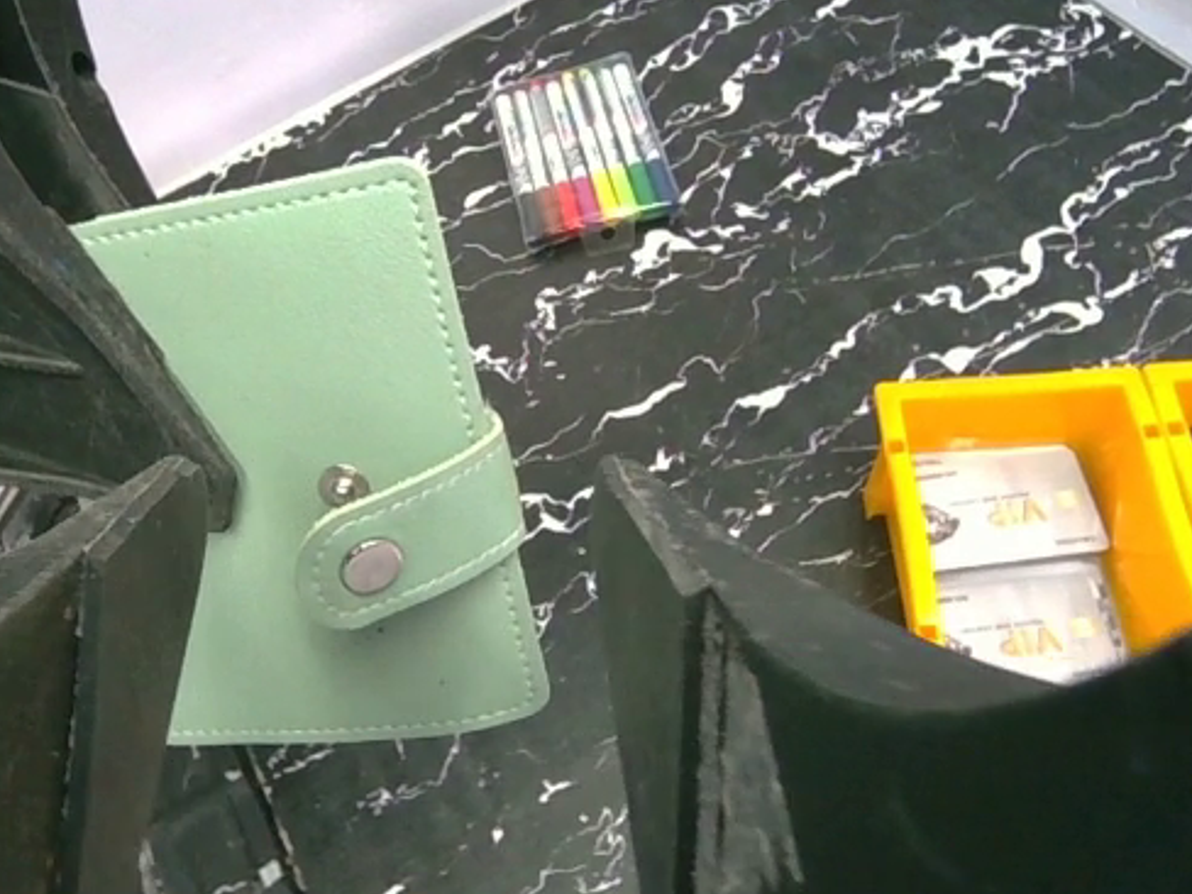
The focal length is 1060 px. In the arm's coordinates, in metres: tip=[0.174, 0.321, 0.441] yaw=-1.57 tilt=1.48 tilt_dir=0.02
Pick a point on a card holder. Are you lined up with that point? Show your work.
Card holder: at (365, 638)
Spot straight below the gripper: (446, 572)
Offset right in the picture ≈ -0.018 m
Offset up in the picture ≈ -0.004 m
Picture right, in the arm's axes = (cos(yaw), sin(yaw)) = (cos(-1.57), sin(-1.57)) = (0.001, -1.000)
Picture up, in the arm's axes = (-sin(yaw), cos(yaw)) = (1.000, 0.001)
Move = offset right × picture right + offset up × picture up = -0.018 × (0.001, -1.000) + (-0.004) × (1.000, 0.001) = (-0.004, 0.018) m
Goal = tip + move = (0.174, 0.321) + (-0.004, 0.018) = (0.170, 0.339) m
Distance to move = √((-0.004)² + 0.018²) = 0.018 m
Lined up (within 0.02 m)? 0.018 < 0.02, so yes
